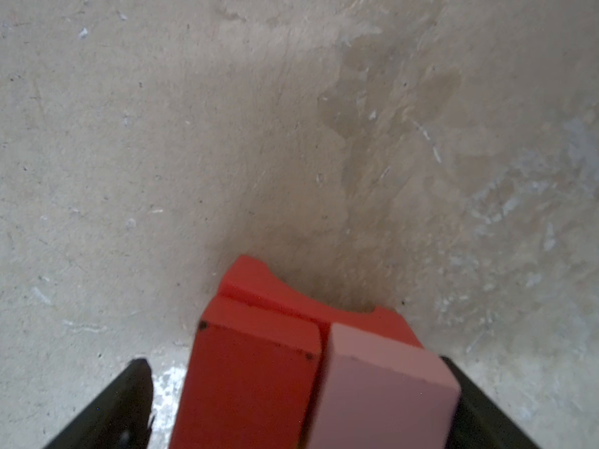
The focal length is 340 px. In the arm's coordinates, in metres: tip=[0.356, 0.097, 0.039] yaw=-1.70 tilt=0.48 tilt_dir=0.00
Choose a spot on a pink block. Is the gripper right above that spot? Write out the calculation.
Pink block: at (381, 407)
Where the gripper would land: (284, 380)
Offset right in the picture ~ 0.023 m
Offset up in the picture ~ 0.004 m
Picture right, in the arm's axes = (cos(yaw), sin(yaw)) = (cos(-1.70), sin(-1.70)) = (-0.129, -0.992)
Picture up, in the arm's axes = (-sin(yaw), cos(yaw)) = (0.992, -0.129)
Move = offset right * picture right + offset up * picture up = 0.023 * (-0.129, -0.992) + 0.004 * (0.992, -0.129) = (0.001, -0.023) m
Goal = tip + move = (0.356, 0.097) + (0.001, -0.023) = (0.357, 0.074) m
Distance to move = sqrt(0.001**2 + (-0.023)**2) = 0.023 m
Lined up (within 0.02 m)? 0.023 >= 0.02, so no
